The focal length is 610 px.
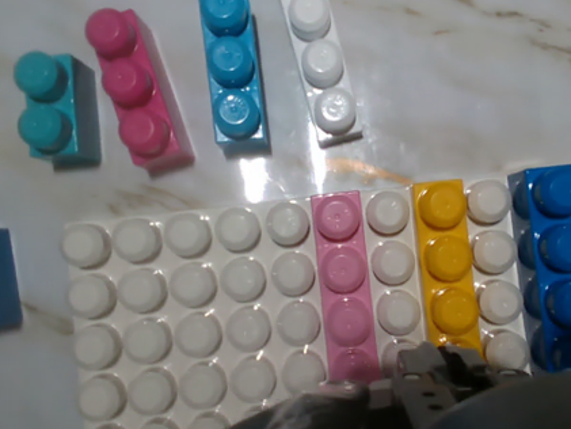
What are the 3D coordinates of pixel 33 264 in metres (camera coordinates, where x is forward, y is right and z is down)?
(0.432, -0.170, 0.034)

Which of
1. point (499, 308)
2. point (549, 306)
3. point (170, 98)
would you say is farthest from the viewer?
point (170, 98)

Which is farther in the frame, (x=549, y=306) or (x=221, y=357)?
(x=221, y=357)

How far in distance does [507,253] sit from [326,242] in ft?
0.37

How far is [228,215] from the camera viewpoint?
0.39 meters

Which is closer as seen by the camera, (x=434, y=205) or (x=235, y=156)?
(x=434, y=205)

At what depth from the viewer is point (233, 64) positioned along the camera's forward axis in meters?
0.37

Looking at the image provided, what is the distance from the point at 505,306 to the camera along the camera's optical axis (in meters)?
0.38

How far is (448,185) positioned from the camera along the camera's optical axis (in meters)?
0.36

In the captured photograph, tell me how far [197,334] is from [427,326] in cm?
14.4

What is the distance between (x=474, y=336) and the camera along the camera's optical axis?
0.37 meters

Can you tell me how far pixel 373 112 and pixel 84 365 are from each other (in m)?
0.25

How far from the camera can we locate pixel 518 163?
41.2cm

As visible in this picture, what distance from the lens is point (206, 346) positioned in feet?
1.26

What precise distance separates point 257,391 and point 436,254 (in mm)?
141

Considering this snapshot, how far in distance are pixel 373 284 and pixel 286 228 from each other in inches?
2.69

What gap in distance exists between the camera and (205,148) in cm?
42.9

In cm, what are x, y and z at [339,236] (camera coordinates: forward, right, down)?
(37.1, 3.3, 1.4)

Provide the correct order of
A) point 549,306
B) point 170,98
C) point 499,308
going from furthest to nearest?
point 170,98 > point 499,308 > point 549,306

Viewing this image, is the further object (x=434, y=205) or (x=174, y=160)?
(x=174, y=160)

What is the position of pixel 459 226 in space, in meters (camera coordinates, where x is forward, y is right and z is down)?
(0.373, 0.107, 0.007)

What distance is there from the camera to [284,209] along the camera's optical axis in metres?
0.39

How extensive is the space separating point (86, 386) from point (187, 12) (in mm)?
255
